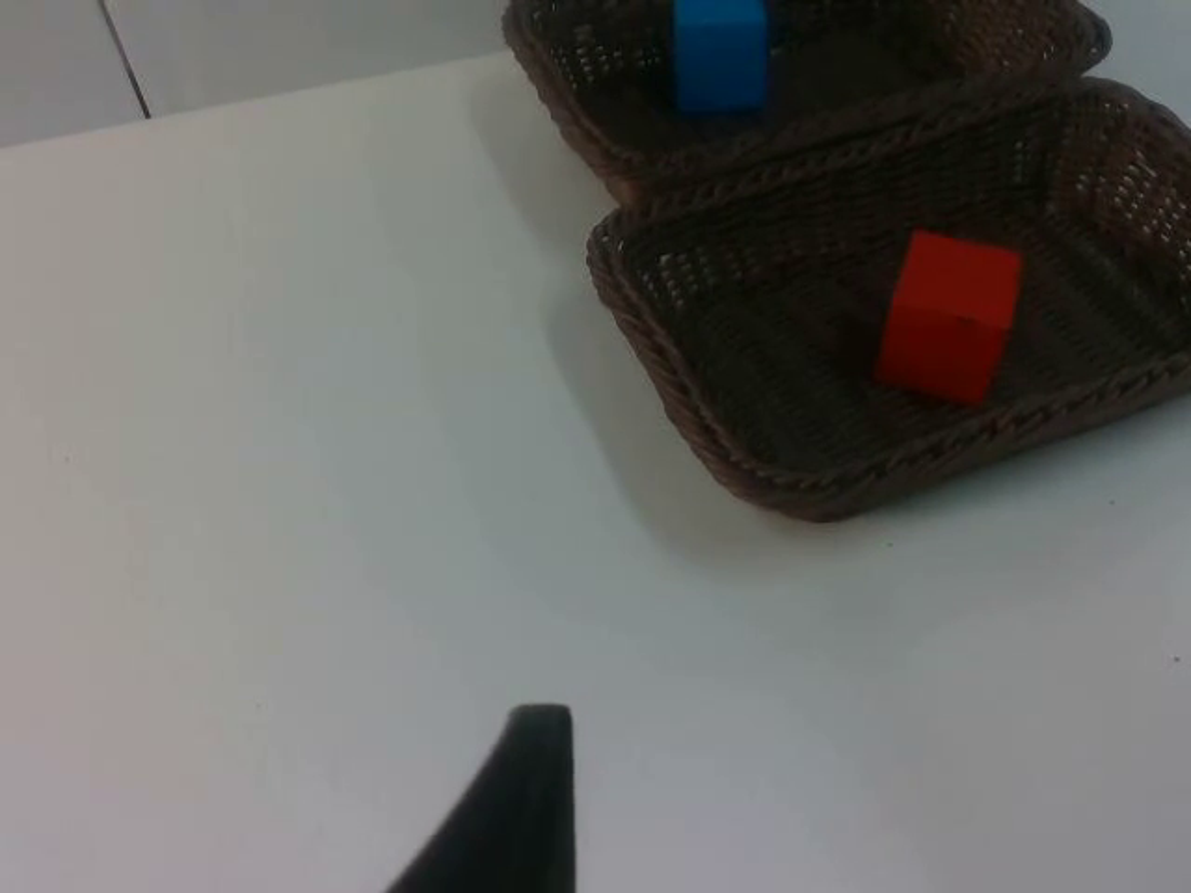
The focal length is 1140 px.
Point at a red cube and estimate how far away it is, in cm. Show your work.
Position in the image: (950, 324)
Edge pixels: (930, 395), (970, 242)
Apparent span = √((970 − 930)² + (395 − 242)²) = 158 px
True span ≈ 6.9 cm
Depth = focal length × true span / apparent span = 1140 × 6.9 / 158 = 49.8 cm
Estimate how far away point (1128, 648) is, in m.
0.444
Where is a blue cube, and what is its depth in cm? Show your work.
Position in the image: (721, 36)
Edge pixels: (674, 56), (767, 56)
Apparent span = 767 − 674 = 93 px
True span ≈ 5.1 cm
Depth = focal length × true span / apparent span = 1140 × 5.1 / 93 = 62.5 cm
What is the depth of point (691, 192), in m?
0.541
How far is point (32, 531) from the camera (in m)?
0.510
